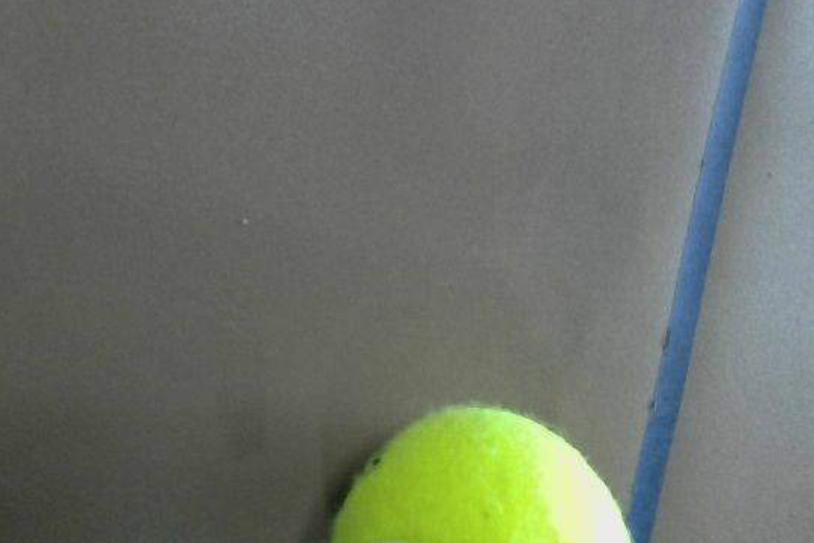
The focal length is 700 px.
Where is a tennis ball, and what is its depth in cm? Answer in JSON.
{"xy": [476, 483], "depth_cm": 14.3}
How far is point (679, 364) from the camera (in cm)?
21.6
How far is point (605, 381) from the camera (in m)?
0.209
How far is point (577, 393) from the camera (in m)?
0.206
